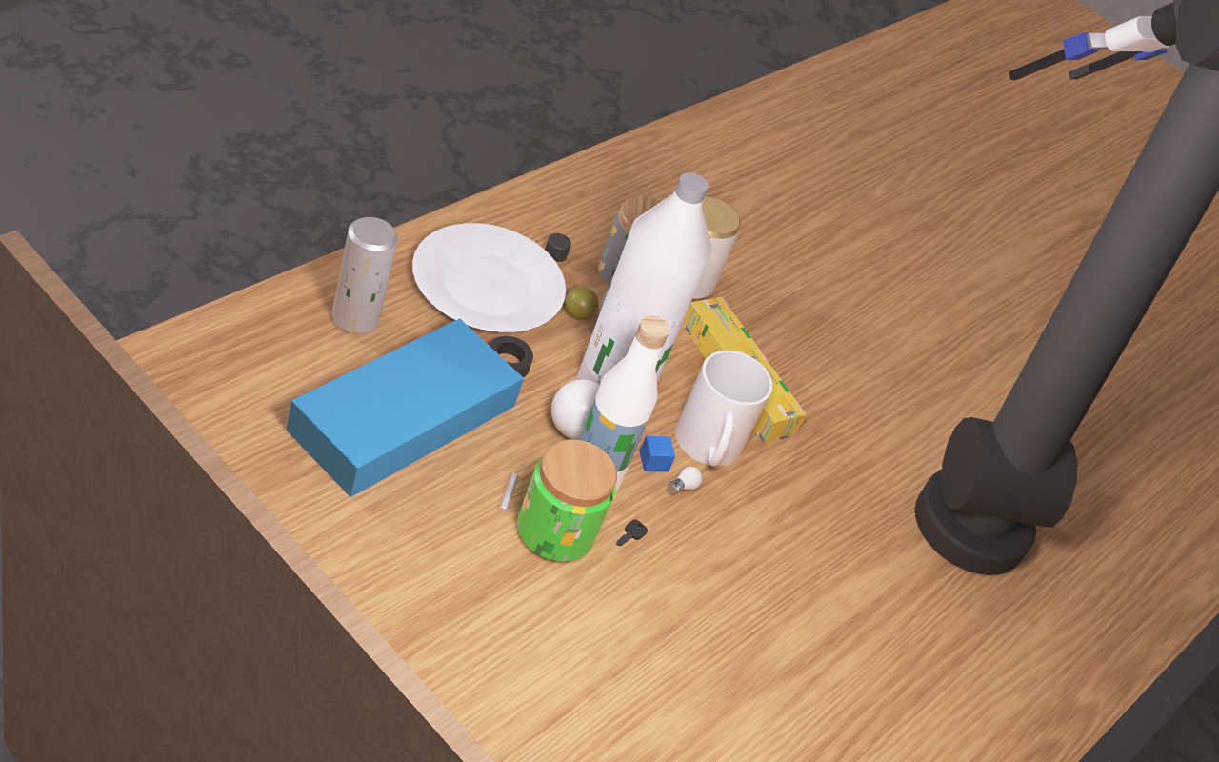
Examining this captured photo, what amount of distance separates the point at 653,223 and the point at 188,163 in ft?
5.226

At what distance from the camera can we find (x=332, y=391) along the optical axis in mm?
1612

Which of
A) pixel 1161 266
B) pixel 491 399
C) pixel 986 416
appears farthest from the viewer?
pixel 986 416

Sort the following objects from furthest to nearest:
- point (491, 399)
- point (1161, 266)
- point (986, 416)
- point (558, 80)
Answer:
1. point (558, 80)
2. point (986, 416)
3. point (491, 399)
4. point (1161, 266)

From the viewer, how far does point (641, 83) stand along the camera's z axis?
11.515 feet

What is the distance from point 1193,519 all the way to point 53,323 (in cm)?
132.8

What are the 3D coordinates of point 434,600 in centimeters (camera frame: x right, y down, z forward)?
(-17.1, 21.5, 152.6)

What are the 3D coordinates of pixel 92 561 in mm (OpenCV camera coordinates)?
(-523, 183, 1581)

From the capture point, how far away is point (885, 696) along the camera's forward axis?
159.2cm

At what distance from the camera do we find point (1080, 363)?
1577 millimetres

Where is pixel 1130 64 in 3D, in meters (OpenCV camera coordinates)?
(0.887, -0.539, 2.656)

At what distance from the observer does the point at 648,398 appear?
1.579 metres

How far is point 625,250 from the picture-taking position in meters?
1.636

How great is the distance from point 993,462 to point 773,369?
29.2 centimetres

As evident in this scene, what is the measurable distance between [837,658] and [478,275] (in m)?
0.619

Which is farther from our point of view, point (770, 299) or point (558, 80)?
point (558, 80)

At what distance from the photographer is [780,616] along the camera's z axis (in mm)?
1627

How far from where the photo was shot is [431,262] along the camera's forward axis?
1.839 m

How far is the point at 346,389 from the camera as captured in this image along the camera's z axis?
161.8 cm

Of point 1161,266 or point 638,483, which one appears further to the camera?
point 638,483

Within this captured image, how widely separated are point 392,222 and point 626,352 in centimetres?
137.7

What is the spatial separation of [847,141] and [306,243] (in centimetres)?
108.9

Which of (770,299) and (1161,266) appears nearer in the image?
(1161,266)
